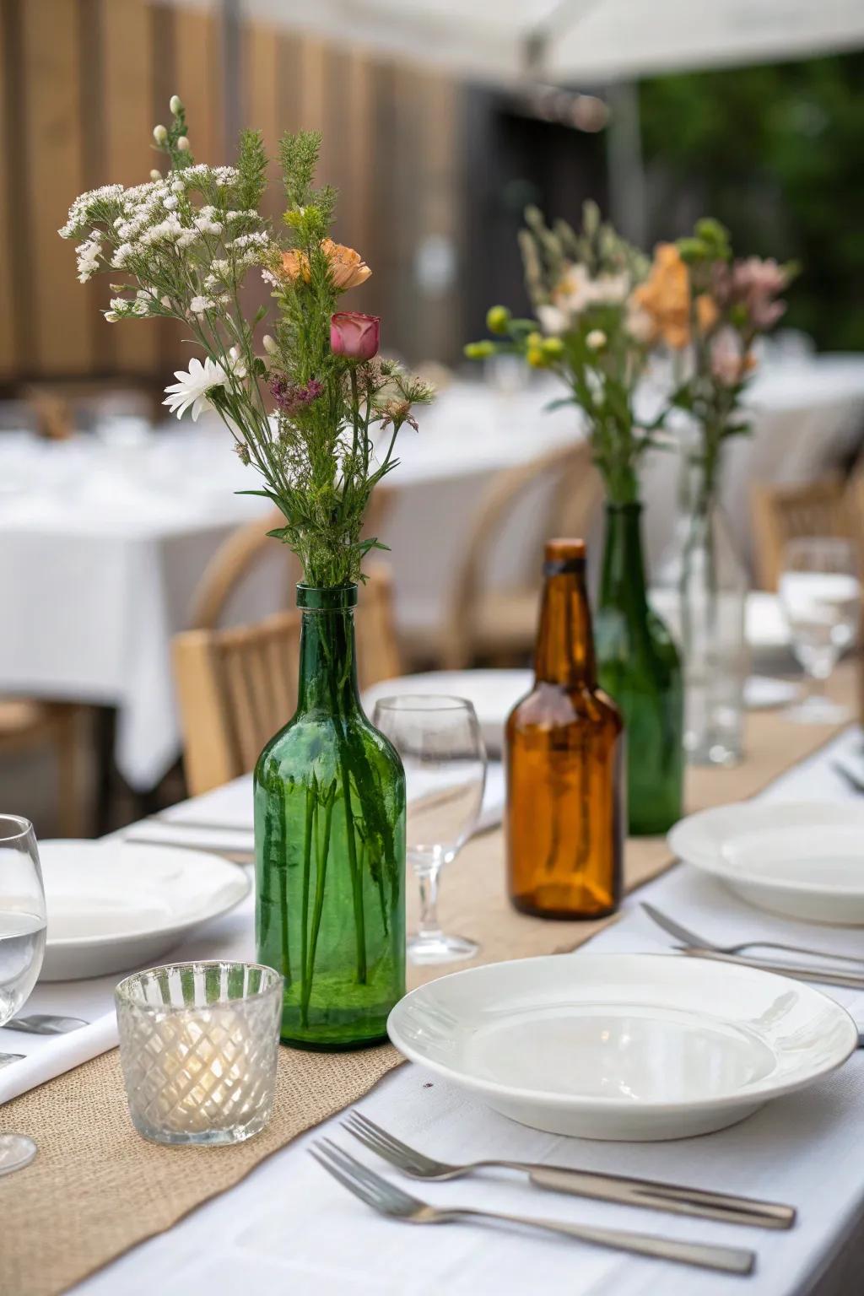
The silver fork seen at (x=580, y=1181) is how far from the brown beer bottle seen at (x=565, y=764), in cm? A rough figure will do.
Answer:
~48 centimetres
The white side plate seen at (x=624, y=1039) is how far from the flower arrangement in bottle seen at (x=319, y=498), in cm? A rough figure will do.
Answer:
~36 centimetres
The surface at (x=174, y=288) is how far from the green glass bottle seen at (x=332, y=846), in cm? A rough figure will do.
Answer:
~34 centimetres
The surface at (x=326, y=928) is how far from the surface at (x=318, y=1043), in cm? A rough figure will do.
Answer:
~7 centimetres
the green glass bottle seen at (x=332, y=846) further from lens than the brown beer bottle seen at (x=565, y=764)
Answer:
No
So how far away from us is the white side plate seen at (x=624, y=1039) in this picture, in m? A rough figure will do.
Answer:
Looks like 1.43 metres.
